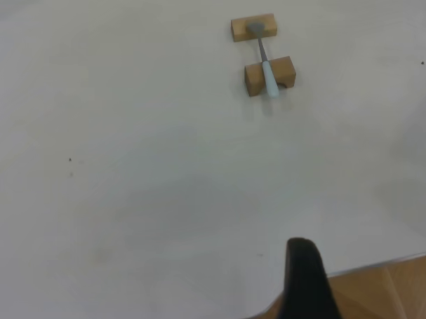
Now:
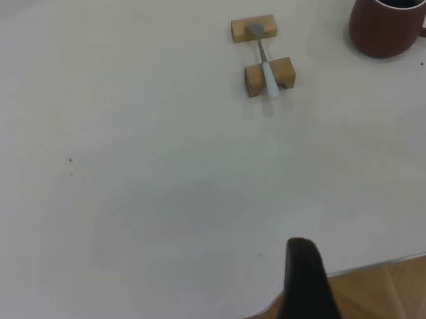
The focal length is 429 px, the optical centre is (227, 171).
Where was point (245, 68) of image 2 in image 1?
[246, 67]
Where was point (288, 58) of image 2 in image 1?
[288, 57]
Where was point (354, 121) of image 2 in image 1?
[355, 121]
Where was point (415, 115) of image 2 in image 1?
[416, 114]
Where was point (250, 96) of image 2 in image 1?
[250, 95]
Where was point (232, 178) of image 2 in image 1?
[232, 177]
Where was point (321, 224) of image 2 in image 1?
[321, 223]
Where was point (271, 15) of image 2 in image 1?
[272, 14]
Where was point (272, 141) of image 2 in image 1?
[272, 141]
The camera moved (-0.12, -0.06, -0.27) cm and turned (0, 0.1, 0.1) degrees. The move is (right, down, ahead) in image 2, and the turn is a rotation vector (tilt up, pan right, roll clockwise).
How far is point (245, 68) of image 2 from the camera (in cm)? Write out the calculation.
Same point in image 1: (246, 67)
Lens distortion: small
Corrected for the turn = (246, 67) rotated by (0, -0.1, -0.1) degrees = (245, 67)
Parallax in y = 67 - 68 = -1 px, too small to triangulate
Depth ~ 55.2 cm
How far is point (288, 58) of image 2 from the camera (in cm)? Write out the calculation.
Same point in image 1: (288, 57)
Lens distortion: small
Corrected for the turn = (288, 57) rotated by (0, -0.1, -0.1) degrees = (287, 57)
Parallax in x = 287 - 288 = -1 px, too small to triangulate
Depth ~ 55.4 cm
